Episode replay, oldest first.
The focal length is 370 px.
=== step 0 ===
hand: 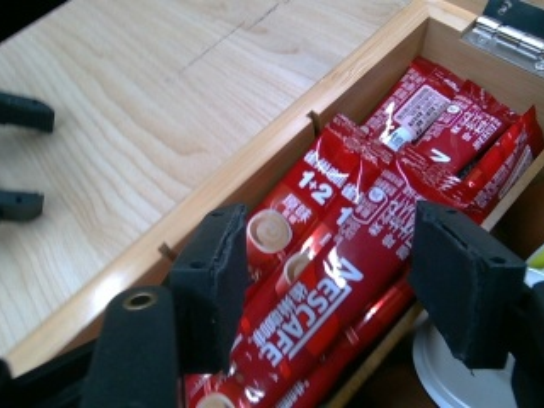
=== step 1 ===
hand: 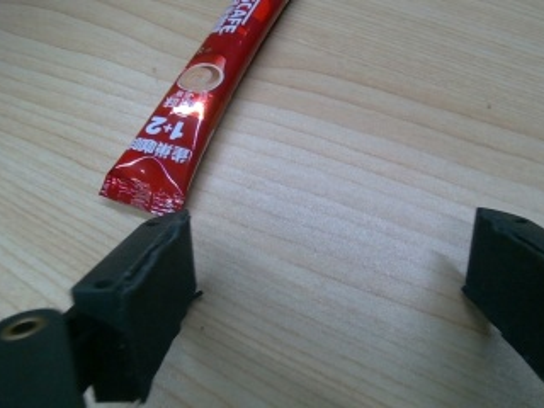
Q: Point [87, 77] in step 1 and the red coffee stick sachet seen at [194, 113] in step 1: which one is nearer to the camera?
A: the red coffee stick sachet seen at [194, 113] in step 1
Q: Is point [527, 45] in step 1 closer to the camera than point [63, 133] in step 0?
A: yes
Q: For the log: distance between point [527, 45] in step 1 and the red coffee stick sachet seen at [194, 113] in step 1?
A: 14.0 centimeters
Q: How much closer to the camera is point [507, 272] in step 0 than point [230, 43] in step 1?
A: 7.3 centimeters
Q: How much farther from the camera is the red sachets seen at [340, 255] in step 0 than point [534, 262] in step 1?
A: 4.7 centimeters
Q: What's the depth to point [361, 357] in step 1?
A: 9.2 centimeters
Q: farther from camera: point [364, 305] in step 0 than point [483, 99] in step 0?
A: no
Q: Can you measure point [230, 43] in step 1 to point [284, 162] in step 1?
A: 5.1 centimeters
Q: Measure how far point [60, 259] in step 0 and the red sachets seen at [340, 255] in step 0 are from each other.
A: 17.5 centimeters
